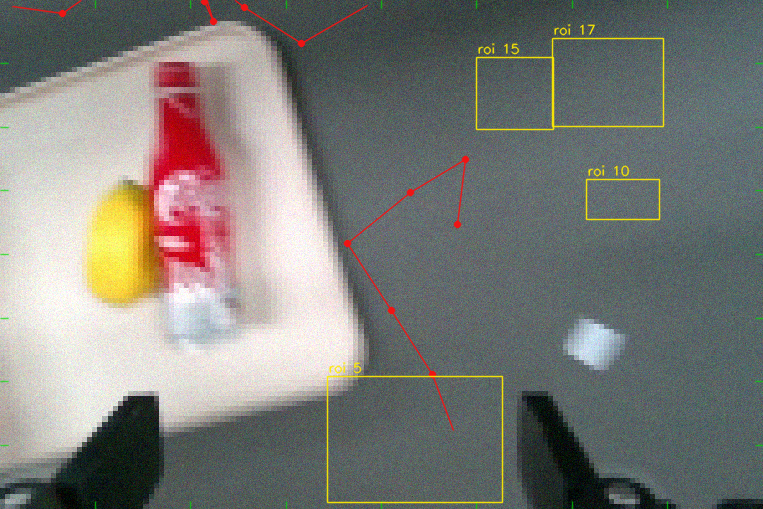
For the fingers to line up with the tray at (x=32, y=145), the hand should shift 0.245 meters to the left.
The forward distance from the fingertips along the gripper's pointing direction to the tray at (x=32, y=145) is 0.305 meters.
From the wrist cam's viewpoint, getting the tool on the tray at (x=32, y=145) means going up.
